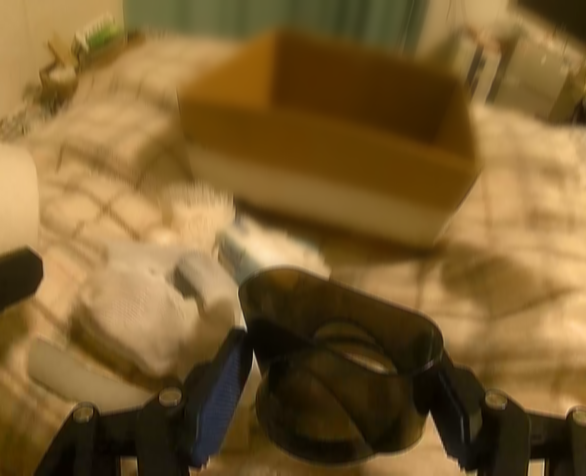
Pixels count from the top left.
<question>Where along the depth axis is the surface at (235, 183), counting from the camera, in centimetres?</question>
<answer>Around 25.0 cm</answer>
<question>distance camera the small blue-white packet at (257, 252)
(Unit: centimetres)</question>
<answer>Around 16.7 cm</answer>
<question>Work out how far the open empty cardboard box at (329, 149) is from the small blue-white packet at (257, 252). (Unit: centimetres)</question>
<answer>Around 8.5 cm</answer>
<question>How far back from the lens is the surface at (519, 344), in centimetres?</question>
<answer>Around 11.9 cm</answer>
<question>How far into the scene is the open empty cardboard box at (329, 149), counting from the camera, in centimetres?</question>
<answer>Around 20.2 cm</answer>
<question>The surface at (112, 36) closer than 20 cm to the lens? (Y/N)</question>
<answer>N</answer>
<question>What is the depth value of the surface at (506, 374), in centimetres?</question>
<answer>Around 11.5 cm</answer>
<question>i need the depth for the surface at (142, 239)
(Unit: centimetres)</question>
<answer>Around 22.2 cm</answer>
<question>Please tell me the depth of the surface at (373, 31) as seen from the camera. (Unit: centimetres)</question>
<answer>Around 186.7 cm</answer>
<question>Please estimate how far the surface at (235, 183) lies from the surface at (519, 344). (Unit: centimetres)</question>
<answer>Around 22.4 cm</answer>
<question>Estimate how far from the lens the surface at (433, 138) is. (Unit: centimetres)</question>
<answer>Around 34.3 cm</answer>
